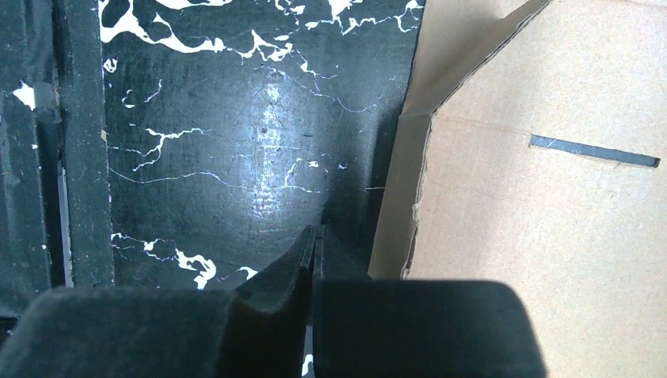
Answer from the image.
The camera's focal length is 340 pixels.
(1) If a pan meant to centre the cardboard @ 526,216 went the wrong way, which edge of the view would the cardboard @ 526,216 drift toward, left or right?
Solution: Right.
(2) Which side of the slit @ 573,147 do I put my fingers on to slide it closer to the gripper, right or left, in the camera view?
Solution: Right.
